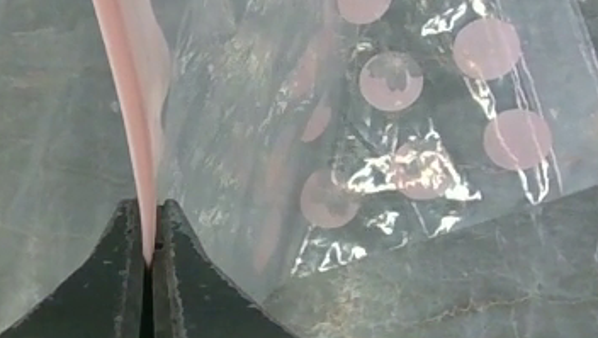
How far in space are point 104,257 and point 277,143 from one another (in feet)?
0.75

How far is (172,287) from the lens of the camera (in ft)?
0.32

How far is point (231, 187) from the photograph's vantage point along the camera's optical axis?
331 mm

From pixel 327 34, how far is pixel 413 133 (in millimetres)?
58

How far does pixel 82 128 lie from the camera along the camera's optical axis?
0.33 meters

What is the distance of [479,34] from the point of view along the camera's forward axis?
335 millimetres

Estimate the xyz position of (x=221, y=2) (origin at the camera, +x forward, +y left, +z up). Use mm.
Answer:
(336, 36, 77)

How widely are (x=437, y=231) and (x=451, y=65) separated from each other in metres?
0.07

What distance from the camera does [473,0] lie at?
1.101 feet

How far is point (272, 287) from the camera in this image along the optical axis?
12.85 inches

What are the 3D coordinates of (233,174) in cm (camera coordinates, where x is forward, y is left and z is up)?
(33.1, 3.0, -0.2)

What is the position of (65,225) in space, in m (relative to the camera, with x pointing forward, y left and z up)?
(0.324, 0.106, -0.026)

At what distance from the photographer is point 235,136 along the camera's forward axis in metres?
0.33

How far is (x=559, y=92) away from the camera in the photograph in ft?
1.10

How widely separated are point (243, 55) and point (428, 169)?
95mm

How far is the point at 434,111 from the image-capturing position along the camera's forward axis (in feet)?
1.09

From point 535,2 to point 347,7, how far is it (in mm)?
79

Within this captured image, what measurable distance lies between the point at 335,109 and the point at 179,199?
3.16 inches
